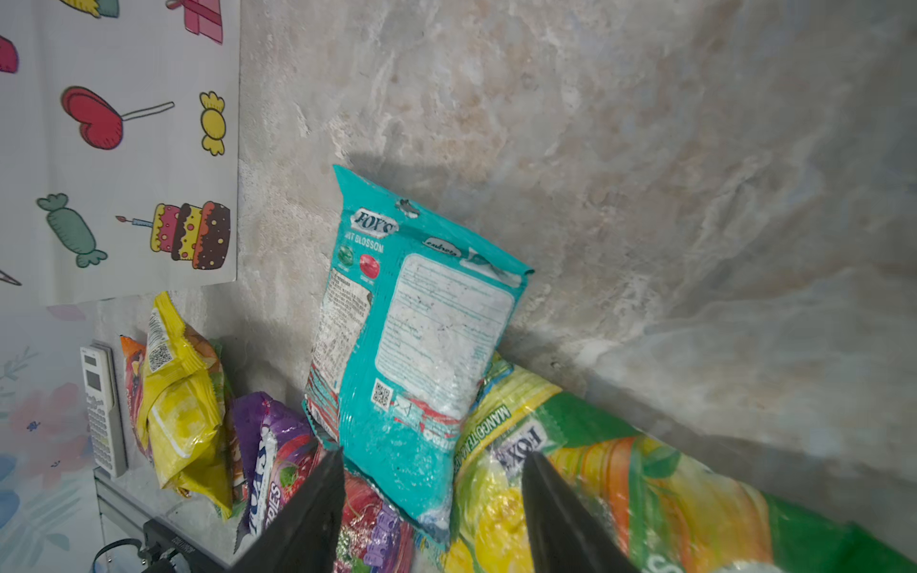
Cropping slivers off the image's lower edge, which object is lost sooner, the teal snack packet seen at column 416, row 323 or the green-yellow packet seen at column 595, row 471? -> the green-yellow packet
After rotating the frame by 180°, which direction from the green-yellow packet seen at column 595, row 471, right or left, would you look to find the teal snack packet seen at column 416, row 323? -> right
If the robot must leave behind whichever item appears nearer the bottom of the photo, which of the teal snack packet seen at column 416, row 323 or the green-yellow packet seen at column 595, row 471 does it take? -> the teal snack packet
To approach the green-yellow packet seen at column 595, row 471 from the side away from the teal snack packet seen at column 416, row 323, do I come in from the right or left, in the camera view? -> right
